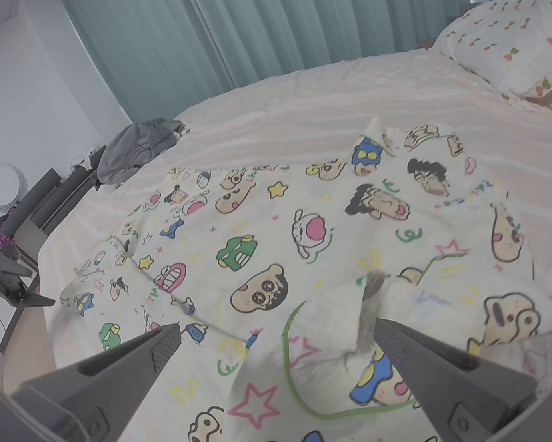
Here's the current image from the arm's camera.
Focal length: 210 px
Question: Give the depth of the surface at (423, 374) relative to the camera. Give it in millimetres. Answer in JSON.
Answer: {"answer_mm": 51}

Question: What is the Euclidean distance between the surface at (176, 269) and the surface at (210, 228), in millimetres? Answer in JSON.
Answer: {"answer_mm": 66}

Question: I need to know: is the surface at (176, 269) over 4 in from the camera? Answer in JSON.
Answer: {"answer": true}

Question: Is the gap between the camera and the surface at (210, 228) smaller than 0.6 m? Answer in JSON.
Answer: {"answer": true}

